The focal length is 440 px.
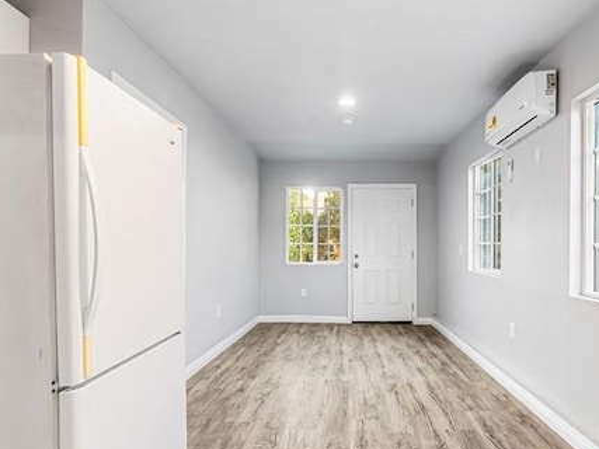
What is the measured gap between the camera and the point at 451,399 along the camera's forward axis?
3.01 m

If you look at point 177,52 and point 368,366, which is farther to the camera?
point 368,366

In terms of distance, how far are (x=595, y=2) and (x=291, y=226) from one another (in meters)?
4.88

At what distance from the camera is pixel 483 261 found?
442cm

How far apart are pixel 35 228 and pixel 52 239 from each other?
58 millimetres

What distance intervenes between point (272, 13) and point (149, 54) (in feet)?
3.32

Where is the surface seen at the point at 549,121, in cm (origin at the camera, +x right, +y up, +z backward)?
(164, 68, -277)

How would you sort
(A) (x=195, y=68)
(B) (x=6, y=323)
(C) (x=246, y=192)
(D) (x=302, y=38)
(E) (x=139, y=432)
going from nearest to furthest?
(B) (x=6, y=323) < (E) (x=139, y=432) < (D) (x=302, y=38) < (A) (x=195, y=68) < (C) (x=246, y=192)

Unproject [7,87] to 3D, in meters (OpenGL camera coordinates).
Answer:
(-0.85, 0.40, -1.42)

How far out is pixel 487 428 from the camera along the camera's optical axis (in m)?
2.47

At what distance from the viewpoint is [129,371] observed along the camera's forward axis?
164 cm

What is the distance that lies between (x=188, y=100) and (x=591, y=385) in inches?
137

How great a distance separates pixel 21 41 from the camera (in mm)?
2428

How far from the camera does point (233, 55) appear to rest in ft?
10.3

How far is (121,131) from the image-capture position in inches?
64.1

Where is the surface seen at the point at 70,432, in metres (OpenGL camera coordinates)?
(-0.67, -0.62, -1.35)

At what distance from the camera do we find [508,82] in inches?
132

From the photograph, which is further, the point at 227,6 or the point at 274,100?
the point at 274,100

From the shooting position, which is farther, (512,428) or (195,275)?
(195,275)

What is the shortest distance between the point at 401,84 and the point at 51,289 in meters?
2.95

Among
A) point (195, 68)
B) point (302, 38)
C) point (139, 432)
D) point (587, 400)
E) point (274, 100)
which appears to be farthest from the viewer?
point (274, 100)

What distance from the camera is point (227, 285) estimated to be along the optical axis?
4941 mm

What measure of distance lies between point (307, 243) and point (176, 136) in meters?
4.60
